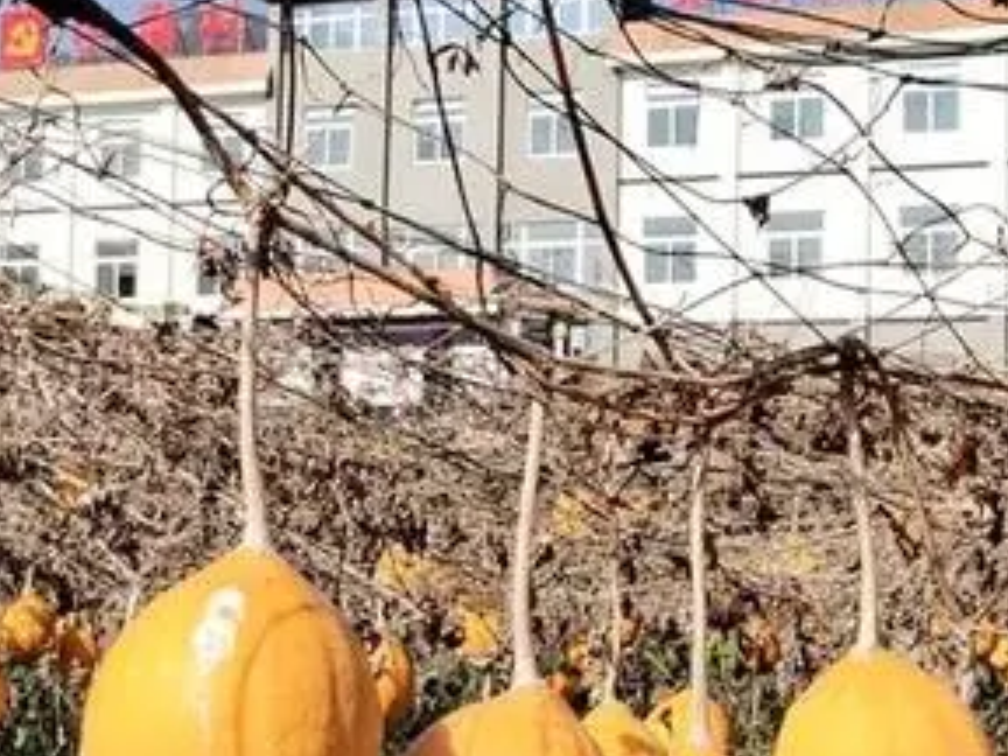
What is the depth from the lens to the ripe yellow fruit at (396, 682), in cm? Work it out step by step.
Edge pixels: (382, 636), (400, 722)
Physical size across the view ≈ 21.5 cm
Apparent size = √((400 − 382)² + (722 − 636)²) = 88 px
Focal length ≈ 2140 px
Depth = focal length × physical size / apparent size = 2140 × 21.5 / 88 = 522.8 cm
